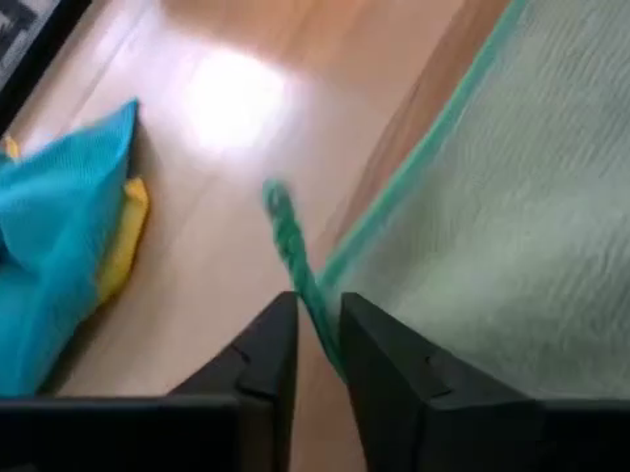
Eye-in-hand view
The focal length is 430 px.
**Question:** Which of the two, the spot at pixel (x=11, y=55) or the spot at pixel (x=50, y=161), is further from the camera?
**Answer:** The spot at pixel (x=11, y=55).

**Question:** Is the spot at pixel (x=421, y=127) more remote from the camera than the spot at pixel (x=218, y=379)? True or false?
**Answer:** True.

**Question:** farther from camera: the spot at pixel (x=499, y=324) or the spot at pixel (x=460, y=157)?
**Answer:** The spot at pixel (x=460, y=157).

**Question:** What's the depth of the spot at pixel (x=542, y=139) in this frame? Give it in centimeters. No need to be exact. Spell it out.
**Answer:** Twelve centimetres.

